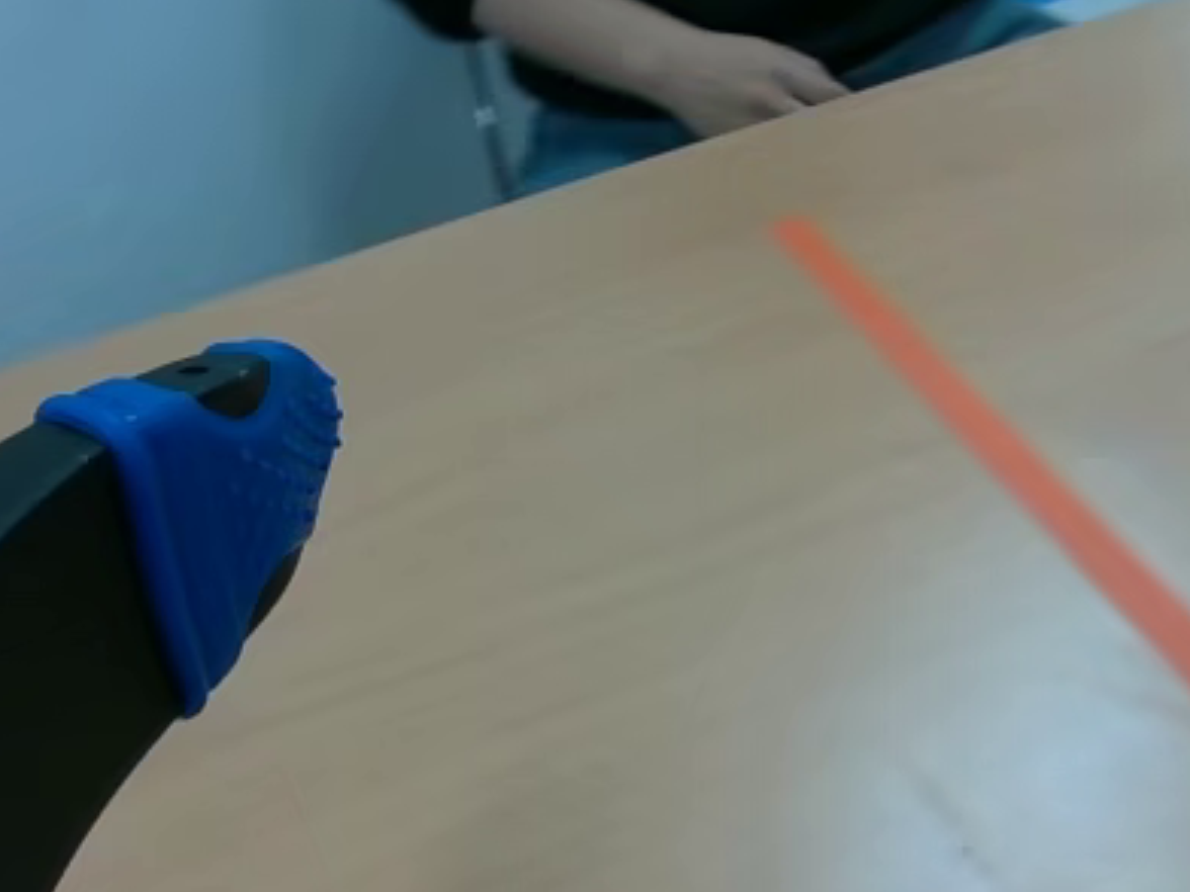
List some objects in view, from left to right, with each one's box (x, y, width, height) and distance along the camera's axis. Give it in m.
blue plastic object: [36, 340, 304, 376]; 0.098 m
black pole: [464, 42, 52, 161]; 1.107 m

